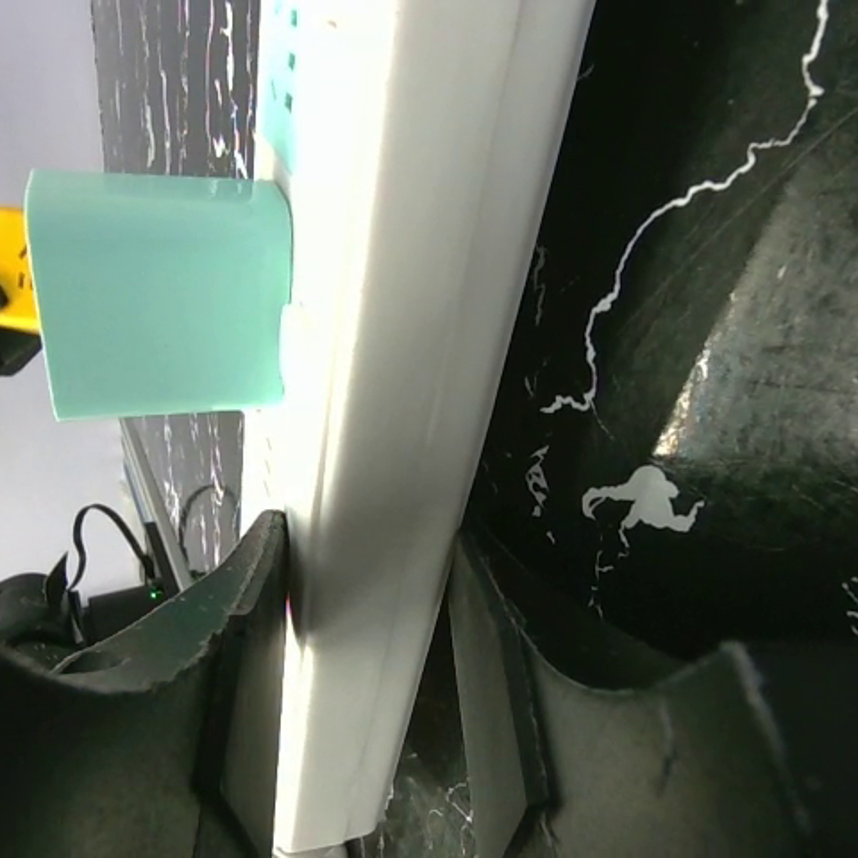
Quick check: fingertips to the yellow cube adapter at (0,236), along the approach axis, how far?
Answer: 218 millimetres
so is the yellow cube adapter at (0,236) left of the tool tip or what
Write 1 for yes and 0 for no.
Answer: 1
